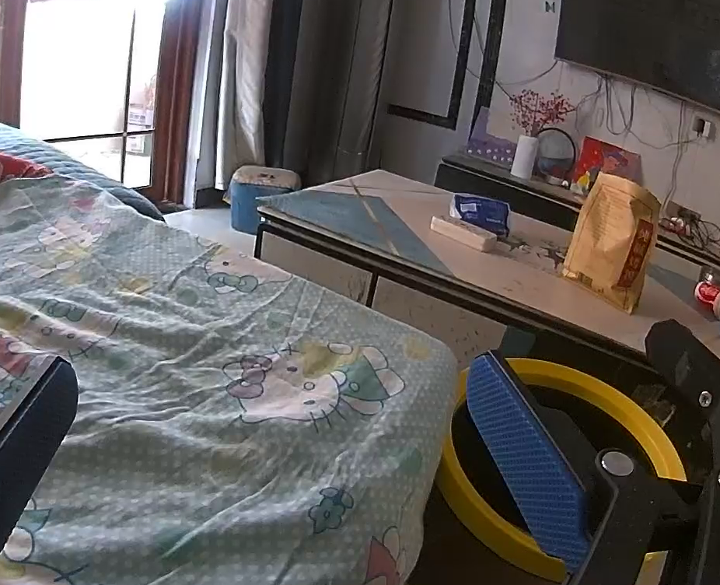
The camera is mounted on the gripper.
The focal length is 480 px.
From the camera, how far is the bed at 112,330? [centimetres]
31.5 centimetres

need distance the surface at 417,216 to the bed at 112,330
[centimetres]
99.8 centimetres

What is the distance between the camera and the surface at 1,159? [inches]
18.7 inches

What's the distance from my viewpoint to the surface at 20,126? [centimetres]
135.9 centimetres

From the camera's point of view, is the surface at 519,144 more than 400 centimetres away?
no

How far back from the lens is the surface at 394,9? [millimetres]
2172 millimetres

